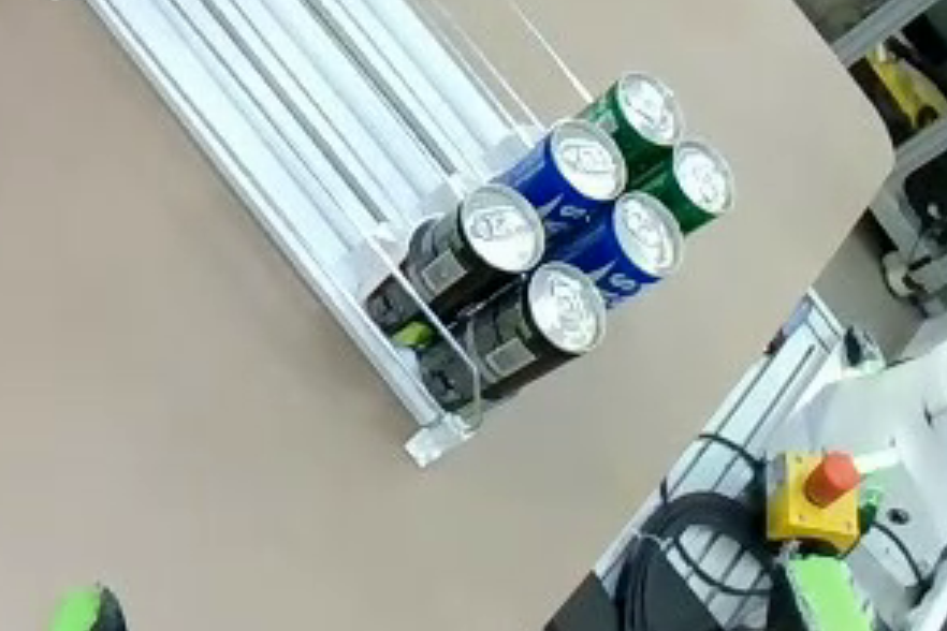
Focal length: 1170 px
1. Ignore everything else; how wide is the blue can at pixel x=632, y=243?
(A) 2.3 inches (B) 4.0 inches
A
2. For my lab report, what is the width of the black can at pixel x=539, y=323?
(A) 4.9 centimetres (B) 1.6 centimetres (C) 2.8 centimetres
A
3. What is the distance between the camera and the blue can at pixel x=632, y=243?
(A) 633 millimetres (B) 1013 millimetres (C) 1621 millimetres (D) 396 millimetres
A
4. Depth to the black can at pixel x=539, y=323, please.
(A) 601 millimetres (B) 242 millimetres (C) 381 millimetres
A
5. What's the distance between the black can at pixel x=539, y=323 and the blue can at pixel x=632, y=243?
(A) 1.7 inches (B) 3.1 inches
B
